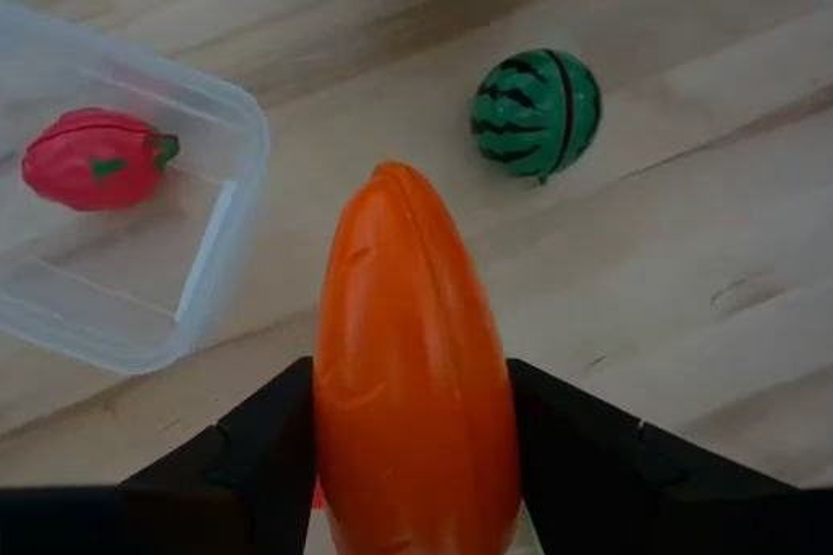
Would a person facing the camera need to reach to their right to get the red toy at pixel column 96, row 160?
Yes.
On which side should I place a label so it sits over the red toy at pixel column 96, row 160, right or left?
Left.
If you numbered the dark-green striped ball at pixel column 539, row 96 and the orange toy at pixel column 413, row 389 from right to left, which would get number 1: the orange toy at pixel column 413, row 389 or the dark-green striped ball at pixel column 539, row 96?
The dark-green striped ball.
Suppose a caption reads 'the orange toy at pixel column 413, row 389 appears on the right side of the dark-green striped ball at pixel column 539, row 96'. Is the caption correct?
No.
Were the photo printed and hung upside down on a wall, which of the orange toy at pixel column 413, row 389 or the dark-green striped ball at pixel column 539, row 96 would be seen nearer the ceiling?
The orange toy.
